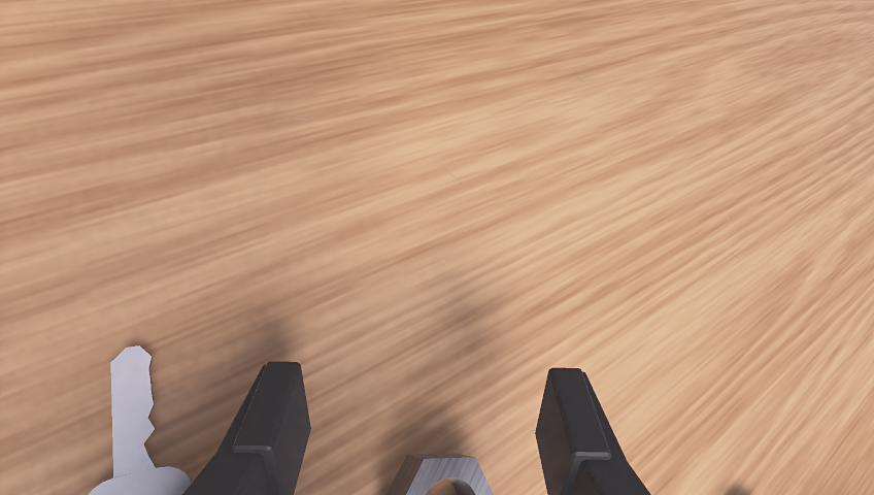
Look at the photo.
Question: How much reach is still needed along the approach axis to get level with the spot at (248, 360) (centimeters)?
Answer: 1.4 cm

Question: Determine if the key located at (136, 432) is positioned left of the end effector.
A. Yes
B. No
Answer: A.

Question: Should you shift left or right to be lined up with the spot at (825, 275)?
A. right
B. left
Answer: A.

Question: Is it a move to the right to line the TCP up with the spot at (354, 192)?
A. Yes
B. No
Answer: B.

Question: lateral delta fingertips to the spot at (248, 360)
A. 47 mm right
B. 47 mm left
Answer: B.

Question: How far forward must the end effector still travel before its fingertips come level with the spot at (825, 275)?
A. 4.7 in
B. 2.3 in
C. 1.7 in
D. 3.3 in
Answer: A.

